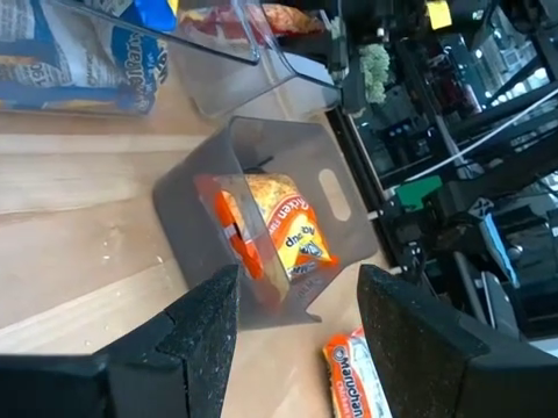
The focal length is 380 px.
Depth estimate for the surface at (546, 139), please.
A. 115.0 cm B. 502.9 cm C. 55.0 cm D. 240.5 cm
C
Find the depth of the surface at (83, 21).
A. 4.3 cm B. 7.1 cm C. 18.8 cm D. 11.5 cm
C
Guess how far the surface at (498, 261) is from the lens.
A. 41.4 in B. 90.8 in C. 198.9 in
A
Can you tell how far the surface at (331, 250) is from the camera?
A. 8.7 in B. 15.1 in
B
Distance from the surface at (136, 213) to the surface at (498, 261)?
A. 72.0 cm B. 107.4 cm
B
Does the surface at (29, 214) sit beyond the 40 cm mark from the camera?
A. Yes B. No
B
